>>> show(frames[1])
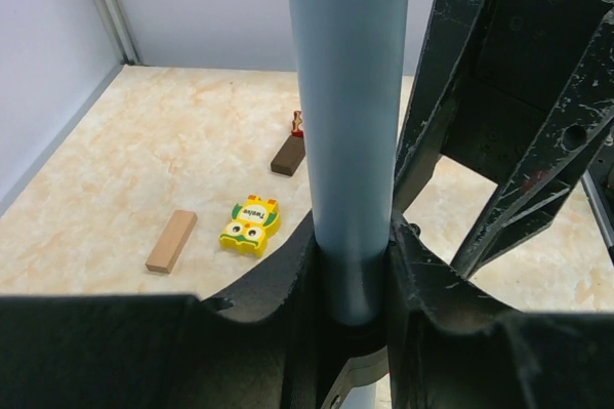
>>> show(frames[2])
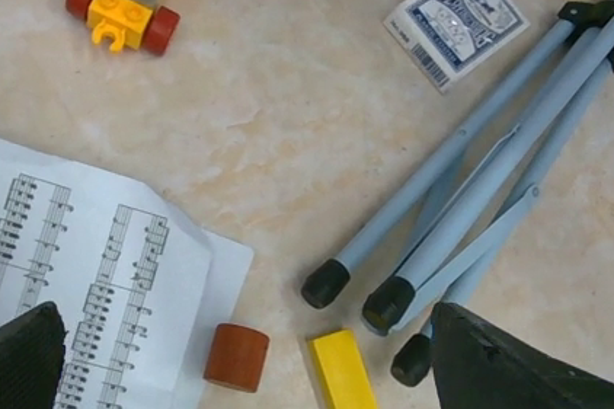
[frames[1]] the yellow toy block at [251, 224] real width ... 5.2 cm
